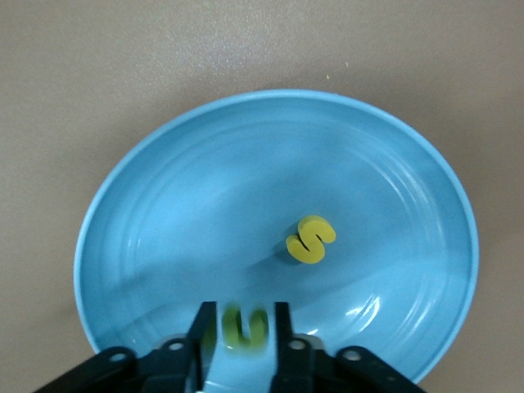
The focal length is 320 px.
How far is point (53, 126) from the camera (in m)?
0.15
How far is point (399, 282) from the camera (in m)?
0.18
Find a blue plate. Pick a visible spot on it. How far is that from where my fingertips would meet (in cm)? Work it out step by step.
Where the fingertips would meet: pixel (244, 320), depth ~ 16.4 cm
Blue plate: pixel (190, 221), depth ~ 16.3 cm
Forward = object depth - fingertip depth = 16.3 - 16.4 = -0.1 cm
Right of the fingertips ~ -2.8 cm
Down from the fingertips ~ -5.1 cm
Total distance = sqrt(forward**2 + right**2 + down**2) = sqrt((-0.1)**2 + (-2.8)**2 + (-5.1)**2) = 5.8 cm
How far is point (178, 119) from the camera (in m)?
0.13
